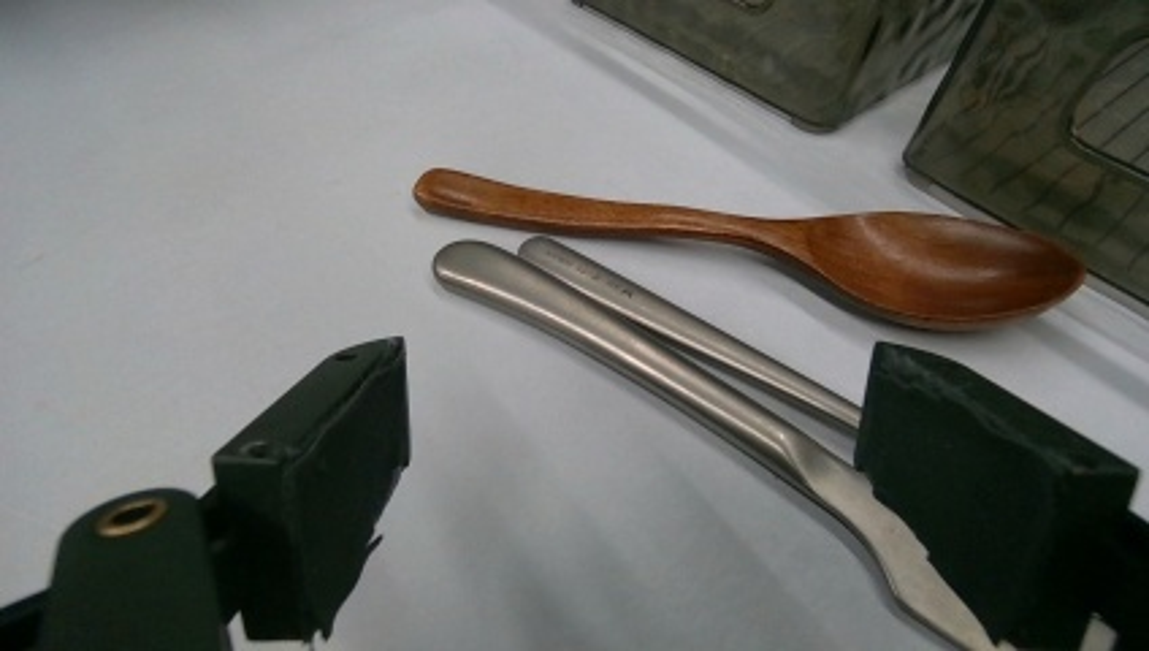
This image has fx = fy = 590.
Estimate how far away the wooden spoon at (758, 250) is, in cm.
15.9
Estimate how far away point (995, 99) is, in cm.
16.3
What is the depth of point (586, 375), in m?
0.148
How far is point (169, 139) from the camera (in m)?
0.211
